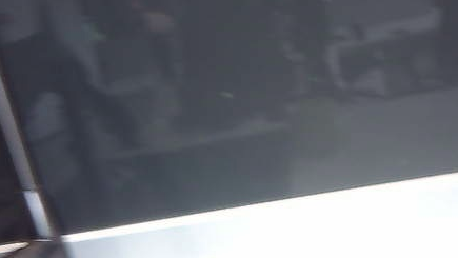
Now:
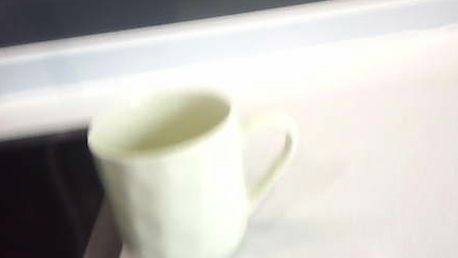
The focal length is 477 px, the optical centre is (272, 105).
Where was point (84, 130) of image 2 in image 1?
out of view
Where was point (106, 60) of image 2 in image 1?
[225, 230]
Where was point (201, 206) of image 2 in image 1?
out of view
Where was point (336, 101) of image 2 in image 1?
out of view
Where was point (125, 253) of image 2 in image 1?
out of view
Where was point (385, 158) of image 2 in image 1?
out of view
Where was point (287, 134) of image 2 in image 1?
out of view
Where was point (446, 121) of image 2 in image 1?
out of view
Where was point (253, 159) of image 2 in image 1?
out of view
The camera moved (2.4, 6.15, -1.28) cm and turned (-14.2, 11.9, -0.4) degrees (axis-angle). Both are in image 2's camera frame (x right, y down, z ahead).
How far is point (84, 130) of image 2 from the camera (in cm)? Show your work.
Match in image 1: out of view, so can't triangulate
Estimated depth ≈ 49.5 cm
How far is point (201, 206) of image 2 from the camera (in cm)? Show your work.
Match in image 1: out of view, so can't triangulate
Estimated depth ≈ 27.8 cm
